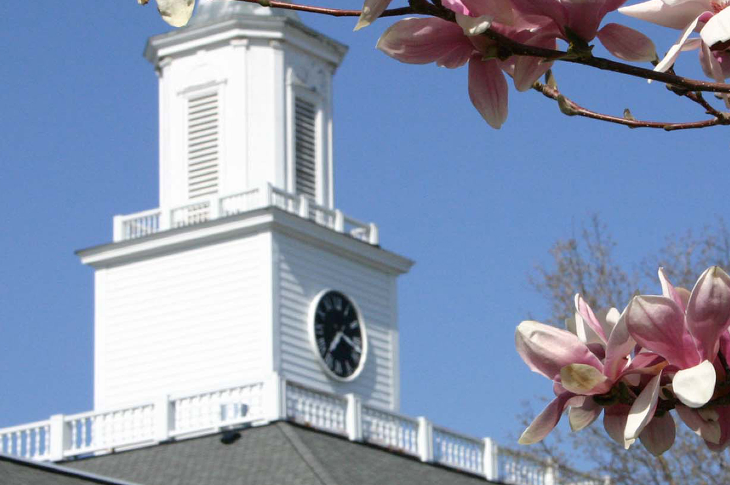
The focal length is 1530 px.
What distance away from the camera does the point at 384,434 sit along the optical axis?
26.4 m

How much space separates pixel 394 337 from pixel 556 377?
1099 inches

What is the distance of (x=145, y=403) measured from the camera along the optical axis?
86.4 ft

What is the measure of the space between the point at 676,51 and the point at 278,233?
2590cm

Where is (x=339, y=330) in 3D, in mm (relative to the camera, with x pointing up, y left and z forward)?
(-1644, 480, 28696)

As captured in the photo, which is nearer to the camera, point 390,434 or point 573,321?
point 573,321

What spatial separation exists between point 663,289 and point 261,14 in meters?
27.5

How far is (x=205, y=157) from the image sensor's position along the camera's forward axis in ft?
96.1

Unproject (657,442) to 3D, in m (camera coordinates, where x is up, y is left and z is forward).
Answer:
(-0.29, -0.43, 2.22)

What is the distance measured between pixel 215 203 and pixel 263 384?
4581mm

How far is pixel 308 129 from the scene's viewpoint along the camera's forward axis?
29749 mm

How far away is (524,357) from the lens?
218cm

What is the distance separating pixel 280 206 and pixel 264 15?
145 inches

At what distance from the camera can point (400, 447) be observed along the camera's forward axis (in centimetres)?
2635

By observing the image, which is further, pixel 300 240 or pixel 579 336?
pixel 300 240

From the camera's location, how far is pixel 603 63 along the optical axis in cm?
195

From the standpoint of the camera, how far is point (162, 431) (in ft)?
85.1

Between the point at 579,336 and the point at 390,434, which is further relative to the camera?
the point at 390,434

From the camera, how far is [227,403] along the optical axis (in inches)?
1009

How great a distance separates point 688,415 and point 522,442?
24cm

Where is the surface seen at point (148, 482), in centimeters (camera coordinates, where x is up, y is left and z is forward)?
(-384, 346, 2458)
